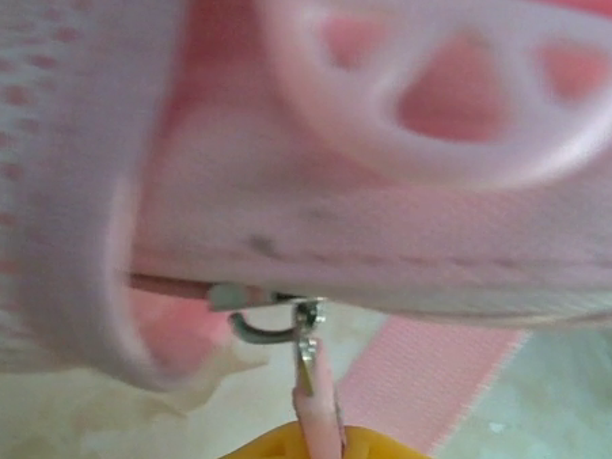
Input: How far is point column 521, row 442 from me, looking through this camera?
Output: 0.216m
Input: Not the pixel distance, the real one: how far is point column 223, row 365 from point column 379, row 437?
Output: 0.098m
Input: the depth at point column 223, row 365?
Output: 0.174m
